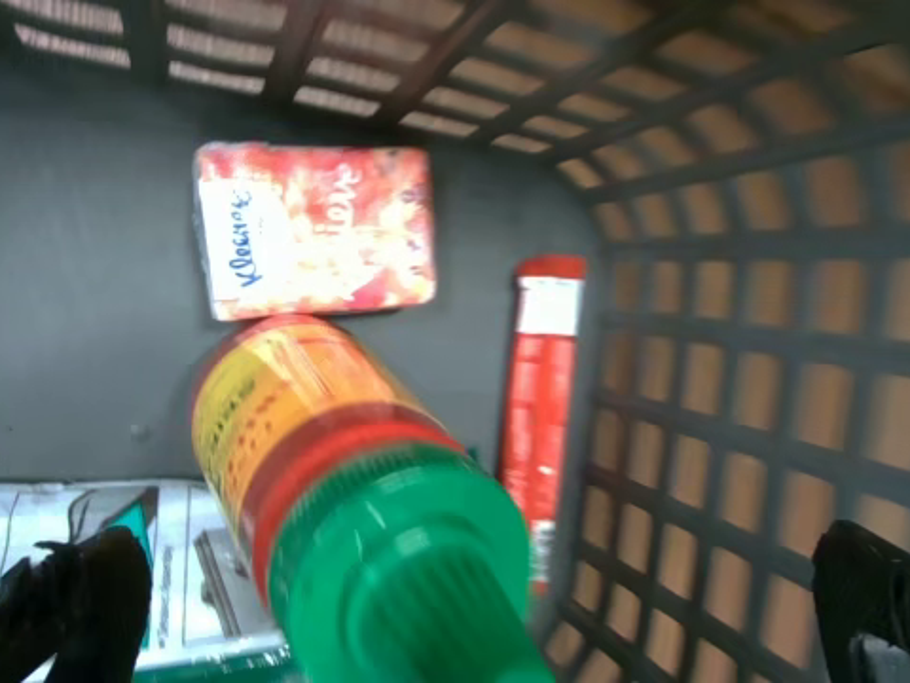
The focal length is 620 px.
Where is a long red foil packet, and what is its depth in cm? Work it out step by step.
Location: (552, 276)
Edge pixels: (505, 420), (566, 426)
Size in pixels = √((566 − 505)² + (426 − 420)²) = 61 px
Actual size ≈ 2.6 cm
Depth = focal length × actual size / size in pixels = 620 × 2.6 / 61 = 26.4 cm
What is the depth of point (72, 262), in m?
0.19
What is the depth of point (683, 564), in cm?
22.7
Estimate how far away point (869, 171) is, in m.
0.16
